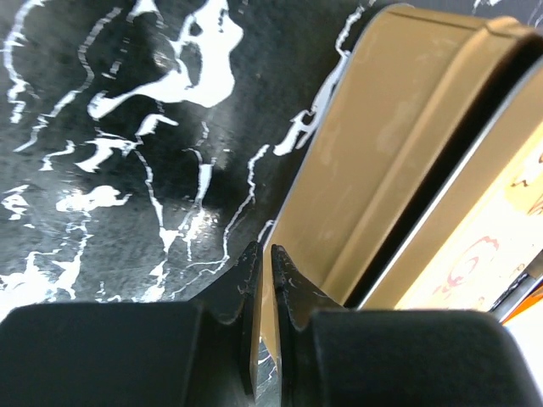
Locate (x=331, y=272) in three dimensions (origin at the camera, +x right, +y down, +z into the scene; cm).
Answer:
(2.4, 2.7, 13.5)

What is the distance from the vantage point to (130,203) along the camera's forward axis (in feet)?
0.42

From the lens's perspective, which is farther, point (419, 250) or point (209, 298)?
point (419, 250)

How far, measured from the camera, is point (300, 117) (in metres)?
0.14

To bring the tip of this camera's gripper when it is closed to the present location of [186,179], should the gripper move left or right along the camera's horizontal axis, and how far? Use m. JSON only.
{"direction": "left", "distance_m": 0.033}

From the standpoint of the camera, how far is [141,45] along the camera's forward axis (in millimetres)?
101

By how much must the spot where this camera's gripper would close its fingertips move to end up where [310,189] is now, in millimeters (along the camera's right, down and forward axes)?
(19, -27, -1)

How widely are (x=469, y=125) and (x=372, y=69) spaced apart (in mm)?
44

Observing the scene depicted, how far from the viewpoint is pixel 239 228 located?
164 mm

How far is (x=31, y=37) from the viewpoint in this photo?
88 millimetres

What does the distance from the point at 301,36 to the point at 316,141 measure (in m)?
0.04

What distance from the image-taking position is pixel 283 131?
0.14m

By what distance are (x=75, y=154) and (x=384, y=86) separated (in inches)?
4.39

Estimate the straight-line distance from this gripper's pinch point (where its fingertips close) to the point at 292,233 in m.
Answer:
0.01

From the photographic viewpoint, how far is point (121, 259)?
14.1 centimetres

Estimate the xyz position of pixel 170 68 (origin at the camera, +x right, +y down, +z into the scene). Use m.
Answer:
(-0.034, -0.046, 0.109)

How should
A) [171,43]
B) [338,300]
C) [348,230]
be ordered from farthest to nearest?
1. [348,230]
2. [171,43]
3. [338,300]

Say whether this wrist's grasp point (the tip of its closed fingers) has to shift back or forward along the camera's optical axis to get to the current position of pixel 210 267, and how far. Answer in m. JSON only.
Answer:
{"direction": "forward", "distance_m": 0.020}

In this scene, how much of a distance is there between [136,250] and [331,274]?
83mm

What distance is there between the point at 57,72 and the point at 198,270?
0.10 meters

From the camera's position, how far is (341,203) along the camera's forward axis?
13.4 cm

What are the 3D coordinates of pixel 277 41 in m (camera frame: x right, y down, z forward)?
(0.002, -0.060, 0.121)

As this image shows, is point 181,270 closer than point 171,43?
No

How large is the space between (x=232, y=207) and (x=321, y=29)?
83mm

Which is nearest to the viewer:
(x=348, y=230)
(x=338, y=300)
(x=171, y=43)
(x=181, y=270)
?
(x=338, y=300)

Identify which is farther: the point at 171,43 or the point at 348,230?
the point at 348,230

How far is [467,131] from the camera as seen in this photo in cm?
10.1
